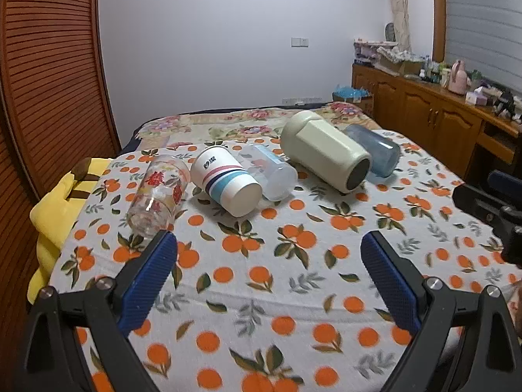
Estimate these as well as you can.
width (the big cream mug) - 3.0 in.
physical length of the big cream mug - 5.9 in.
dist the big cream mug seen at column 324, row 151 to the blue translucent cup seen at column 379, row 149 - 4.1 in.
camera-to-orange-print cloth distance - 8.6 in.
